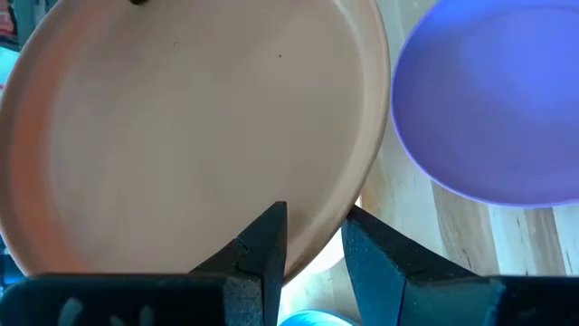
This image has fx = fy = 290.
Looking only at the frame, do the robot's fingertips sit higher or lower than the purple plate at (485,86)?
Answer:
lower
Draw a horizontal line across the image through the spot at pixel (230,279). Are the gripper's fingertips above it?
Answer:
yes
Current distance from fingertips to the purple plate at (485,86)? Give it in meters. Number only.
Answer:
0.242
